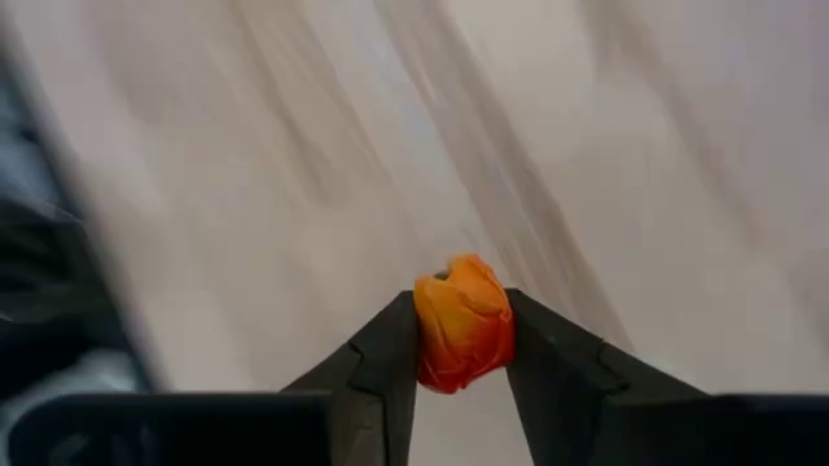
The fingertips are 3cm off the tabletop.
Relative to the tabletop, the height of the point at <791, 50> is 0cm.
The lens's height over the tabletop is 14cm.
